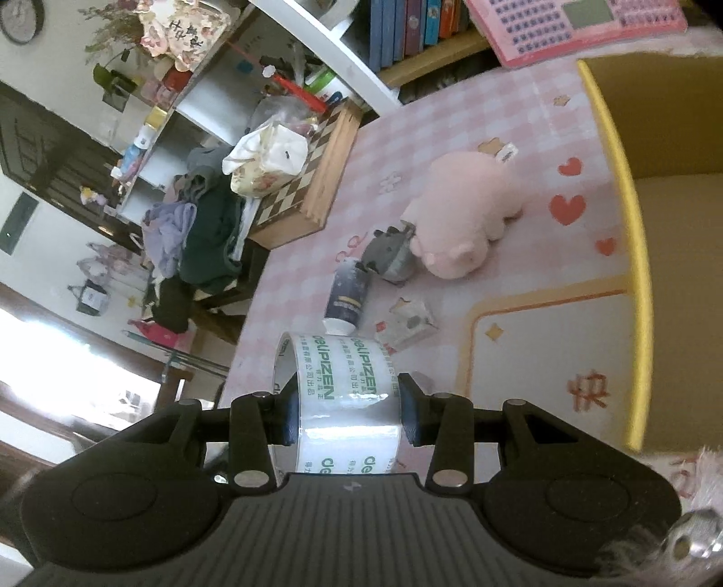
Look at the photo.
### How far off is the surface at (597, 456) from whoever took this picture?
5.3 cm.

### Which one is deeper in the image, the yellow-rimmed cardboard box at (633, 217) or the surface at (501, 82)?
The surface at (501, 82).

### The surface at (164, 322) vs the surface at (62, 242), which is nearer the lens?
The surface at (164, 322).

### Kindly provide the distance between the yellow-rimmed cardboard box at (633, 217) and the surface at (441, 340).
19.2 cm.

### Range to the surface at (441, 340)?
27.0 cm.

